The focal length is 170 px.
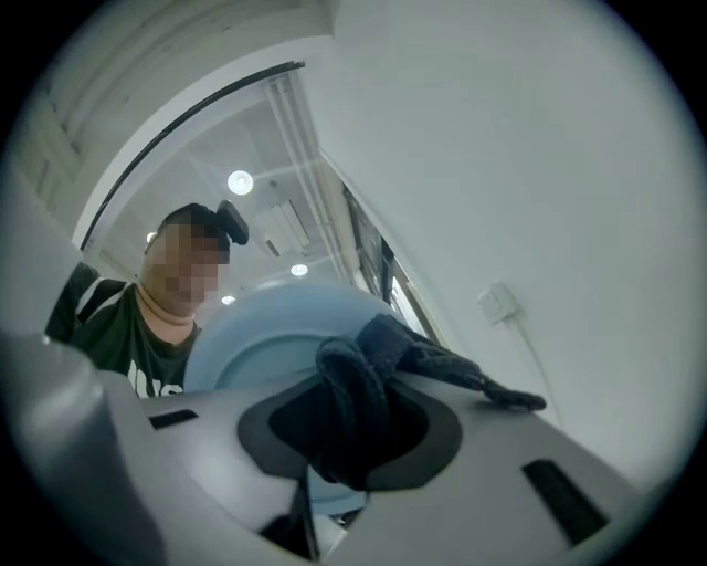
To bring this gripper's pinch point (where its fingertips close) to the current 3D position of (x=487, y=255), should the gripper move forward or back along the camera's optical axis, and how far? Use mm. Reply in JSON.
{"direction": "forward", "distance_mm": 257}

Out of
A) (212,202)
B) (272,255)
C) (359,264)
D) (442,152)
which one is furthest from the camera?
(359,264)

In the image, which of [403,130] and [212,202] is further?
[212,202]

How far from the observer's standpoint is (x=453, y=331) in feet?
2.078

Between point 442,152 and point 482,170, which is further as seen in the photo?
point 442,152

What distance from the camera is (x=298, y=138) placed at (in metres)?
2.552

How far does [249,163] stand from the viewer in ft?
9.263

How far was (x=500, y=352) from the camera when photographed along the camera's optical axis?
1.266ft

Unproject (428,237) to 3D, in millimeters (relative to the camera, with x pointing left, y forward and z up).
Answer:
(-289, 622, 187)

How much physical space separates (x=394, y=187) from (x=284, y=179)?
3.787 metres

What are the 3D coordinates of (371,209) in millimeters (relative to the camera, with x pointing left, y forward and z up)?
(-116, 1145, 541)

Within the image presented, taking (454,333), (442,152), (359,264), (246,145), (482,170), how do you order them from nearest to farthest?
(482,170) → (442,152) → (454,333) → (246,145) → (359,264)

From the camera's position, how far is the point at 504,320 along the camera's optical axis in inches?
14.03

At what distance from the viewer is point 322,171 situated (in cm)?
314.5

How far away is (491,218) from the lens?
12.23 inches

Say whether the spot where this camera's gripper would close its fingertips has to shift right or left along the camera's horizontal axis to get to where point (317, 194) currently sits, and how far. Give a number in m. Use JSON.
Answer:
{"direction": "left", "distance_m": 0.883}

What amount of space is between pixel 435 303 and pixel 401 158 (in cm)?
63.0

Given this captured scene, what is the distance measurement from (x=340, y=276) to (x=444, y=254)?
5.567 m

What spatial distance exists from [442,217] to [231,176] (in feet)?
14.576

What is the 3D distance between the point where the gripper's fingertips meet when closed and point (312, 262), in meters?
5.436

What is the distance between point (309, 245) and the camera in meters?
4.983

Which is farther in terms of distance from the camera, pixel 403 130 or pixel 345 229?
pixel 345 229

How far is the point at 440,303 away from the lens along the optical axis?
0.693 m

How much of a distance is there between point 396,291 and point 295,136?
3.479 metres

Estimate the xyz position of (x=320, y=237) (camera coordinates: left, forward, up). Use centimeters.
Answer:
(104.6, 483.8, 140.8)

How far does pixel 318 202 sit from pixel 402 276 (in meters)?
2.962

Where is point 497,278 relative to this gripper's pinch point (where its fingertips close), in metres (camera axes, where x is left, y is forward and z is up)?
(-0.373, 0.247, 0.069)
